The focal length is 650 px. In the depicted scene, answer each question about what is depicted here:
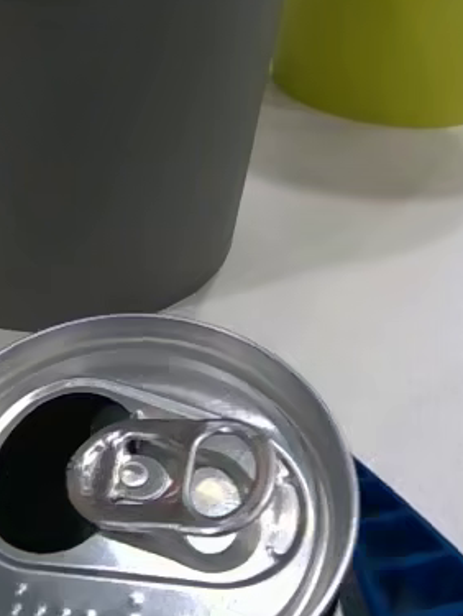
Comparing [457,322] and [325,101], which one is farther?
[325,101]

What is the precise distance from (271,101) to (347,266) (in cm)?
18.1

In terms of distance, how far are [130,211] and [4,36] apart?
2.78 inches

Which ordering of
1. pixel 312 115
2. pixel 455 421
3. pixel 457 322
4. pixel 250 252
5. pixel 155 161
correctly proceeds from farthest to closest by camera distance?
pixel 312 115, pixel 250 252, pixel 457 322, pixel 455 421, pixel 155 161

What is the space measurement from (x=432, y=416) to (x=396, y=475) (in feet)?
0.10

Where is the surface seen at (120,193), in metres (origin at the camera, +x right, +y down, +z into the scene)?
(-0.036, -0.038, 0.207)

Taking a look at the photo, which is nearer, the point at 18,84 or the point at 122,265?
the point at 18,84

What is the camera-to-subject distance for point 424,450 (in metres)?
0.22

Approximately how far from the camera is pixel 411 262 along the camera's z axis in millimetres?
295

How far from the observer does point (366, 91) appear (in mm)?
393

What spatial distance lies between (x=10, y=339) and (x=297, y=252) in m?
0.13

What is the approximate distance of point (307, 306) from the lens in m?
0.27

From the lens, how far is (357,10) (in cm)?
36.5

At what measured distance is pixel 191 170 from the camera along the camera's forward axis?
21.8 cm

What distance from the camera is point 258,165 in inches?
13.98

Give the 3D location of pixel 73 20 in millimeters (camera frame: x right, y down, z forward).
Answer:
(-41, -75, 161)

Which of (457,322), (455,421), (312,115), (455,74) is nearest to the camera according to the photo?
(455,421)

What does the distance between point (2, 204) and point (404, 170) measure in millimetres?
238

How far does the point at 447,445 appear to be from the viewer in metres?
0.22

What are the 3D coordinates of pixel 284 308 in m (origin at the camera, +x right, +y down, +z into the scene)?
(0.021, 0.000, 0.264)

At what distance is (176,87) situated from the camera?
18.9 cm

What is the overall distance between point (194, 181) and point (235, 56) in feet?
0.15

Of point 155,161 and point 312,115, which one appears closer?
point 155,161
